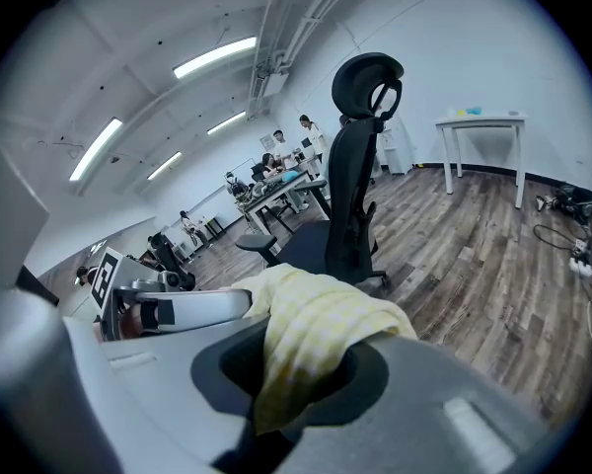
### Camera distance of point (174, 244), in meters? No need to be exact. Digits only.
4.6

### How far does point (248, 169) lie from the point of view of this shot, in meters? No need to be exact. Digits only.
4.8

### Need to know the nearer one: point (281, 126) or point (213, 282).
point (213, 282)

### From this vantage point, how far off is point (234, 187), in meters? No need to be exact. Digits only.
3.5

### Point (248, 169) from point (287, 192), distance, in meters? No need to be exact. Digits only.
3.1

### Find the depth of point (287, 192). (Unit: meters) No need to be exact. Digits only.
2.7

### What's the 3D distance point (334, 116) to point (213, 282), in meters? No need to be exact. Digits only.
4.0

